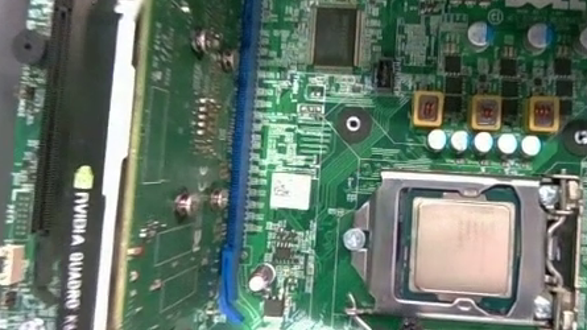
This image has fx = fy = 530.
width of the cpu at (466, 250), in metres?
roughly 0.03 m

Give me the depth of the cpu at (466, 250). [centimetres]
Looks like 17 cm.

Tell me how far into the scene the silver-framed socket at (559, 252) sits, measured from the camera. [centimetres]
Around 17 cm.

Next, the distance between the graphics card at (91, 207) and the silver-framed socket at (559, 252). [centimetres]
~14 cm

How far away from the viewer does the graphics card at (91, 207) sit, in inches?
The graphics card at (91, 207) sits about 4 in away.

